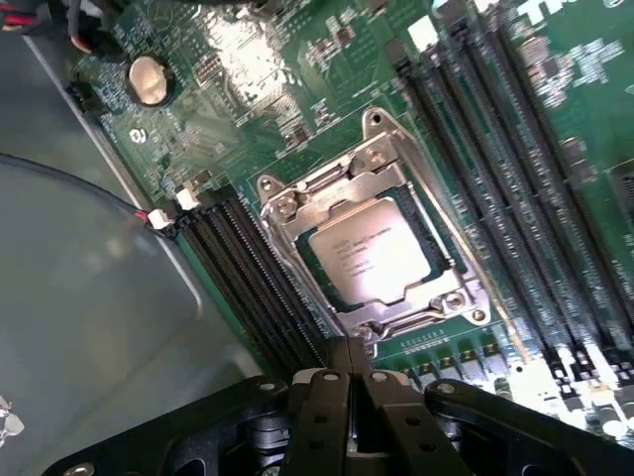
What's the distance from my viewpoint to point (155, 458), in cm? 7.5 cm from the camera.
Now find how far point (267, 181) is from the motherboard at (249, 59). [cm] ~5.2 cm
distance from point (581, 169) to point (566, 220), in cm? Just about 1.9 cm.
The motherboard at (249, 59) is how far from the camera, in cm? Depth: 16.3 cm.
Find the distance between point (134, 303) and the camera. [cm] Depth: 17.4 cm.
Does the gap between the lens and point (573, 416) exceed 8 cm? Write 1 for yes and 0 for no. 1
